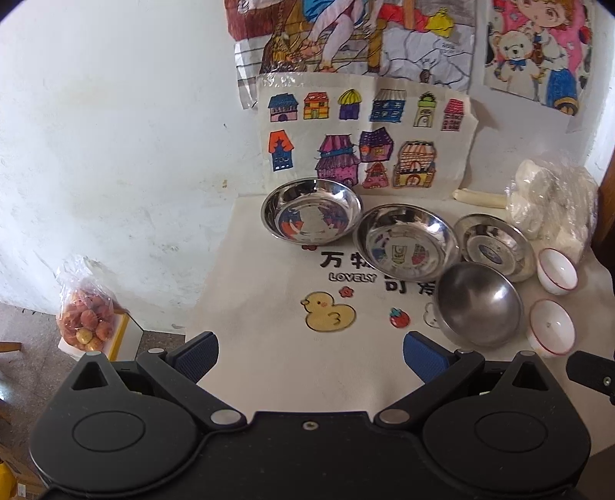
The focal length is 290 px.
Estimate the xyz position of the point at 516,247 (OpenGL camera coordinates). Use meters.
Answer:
(0.366, 0.031, -0.416)

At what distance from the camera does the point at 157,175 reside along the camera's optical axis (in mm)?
516

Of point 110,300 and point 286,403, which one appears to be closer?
point 286,403

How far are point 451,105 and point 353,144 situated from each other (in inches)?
7.43

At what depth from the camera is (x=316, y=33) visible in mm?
321

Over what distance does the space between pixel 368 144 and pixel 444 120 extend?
145 mm

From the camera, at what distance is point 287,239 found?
43.3cm

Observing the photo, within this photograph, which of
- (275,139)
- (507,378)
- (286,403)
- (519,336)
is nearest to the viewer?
(507,378)

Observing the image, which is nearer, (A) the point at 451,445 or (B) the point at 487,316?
(A) the point at 451,445

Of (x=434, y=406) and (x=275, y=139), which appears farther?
(x=275, y=139)

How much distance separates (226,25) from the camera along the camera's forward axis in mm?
304

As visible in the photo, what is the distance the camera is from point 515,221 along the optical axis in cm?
43.0

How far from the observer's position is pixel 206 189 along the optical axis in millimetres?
542

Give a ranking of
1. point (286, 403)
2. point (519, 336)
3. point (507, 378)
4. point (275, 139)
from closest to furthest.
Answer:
point (507, 378) → point (286, 403) → point (519, 336) → point (275, 139)

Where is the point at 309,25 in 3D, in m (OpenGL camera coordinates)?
(-0.002, 0.347, -0.311)

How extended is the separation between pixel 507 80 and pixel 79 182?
929mm

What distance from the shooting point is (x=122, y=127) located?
426mm

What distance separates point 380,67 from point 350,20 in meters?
0.089

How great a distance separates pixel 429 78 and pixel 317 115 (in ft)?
0.649

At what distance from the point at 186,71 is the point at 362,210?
0.379m

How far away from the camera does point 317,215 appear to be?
48.4cm

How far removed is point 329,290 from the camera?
1.290 feet

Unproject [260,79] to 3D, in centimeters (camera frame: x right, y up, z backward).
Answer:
(-8.0, 28.9, -37.9)
